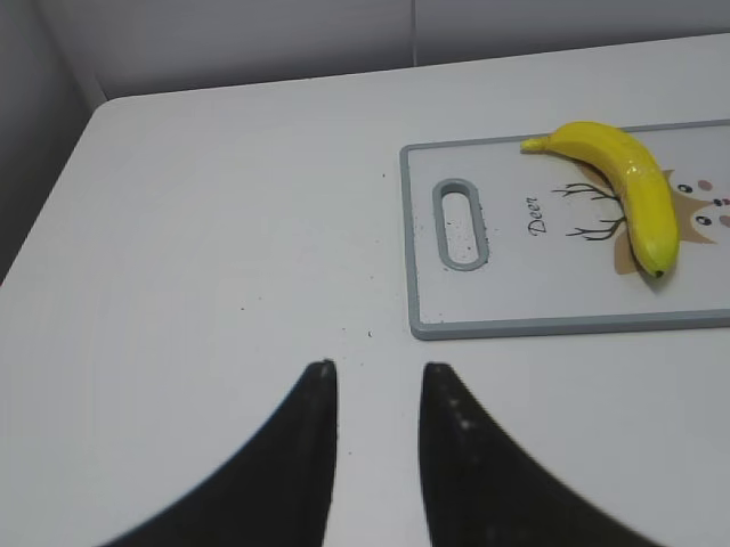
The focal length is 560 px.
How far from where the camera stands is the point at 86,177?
22.57 inches

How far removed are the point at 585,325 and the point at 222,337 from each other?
262 millimetres

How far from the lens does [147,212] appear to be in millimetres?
527

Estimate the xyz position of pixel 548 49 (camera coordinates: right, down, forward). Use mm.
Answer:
(219, -244, 678)

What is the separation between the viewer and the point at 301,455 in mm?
82

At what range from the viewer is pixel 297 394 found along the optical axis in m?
0.10

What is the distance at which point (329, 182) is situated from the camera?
1.739 ft

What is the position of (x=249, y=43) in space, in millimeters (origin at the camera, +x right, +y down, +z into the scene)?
(-139, -250, 674)

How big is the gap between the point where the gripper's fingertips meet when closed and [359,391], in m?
0.27

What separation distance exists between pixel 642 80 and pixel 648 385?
0.36m

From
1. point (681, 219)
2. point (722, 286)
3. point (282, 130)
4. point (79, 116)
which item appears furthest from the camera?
point (79, 116)

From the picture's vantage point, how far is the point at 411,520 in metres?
0.32

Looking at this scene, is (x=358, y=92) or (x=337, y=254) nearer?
(x=337, y=254)

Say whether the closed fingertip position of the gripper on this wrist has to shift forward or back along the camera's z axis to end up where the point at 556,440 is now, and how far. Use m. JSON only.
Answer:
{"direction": "forward", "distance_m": 0.226}

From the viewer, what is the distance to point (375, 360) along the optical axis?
396 millimetres

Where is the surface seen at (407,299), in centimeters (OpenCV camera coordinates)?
(3.3, 3.5, 42.9)

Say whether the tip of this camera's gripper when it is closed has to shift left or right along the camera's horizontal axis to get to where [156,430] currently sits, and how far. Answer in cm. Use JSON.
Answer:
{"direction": "left", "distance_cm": 14.2}

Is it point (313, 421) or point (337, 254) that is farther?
point (337, 254)

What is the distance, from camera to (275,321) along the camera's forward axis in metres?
0.43

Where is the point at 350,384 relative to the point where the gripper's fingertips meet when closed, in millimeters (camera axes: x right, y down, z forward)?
(-13, 55, 265)

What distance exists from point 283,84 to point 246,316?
33.1cm

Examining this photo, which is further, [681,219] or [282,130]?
[282,130]

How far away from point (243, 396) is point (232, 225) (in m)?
0.17

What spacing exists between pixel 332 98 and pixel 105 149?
9.80 inches

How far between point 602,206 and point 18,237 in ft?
1.96

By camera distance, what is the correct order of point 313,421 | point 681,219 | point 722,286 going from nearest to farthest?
point 313,421, point 722,286, point 681,219

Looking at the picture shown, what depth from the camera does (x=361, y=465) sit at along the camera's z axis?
34.7cm
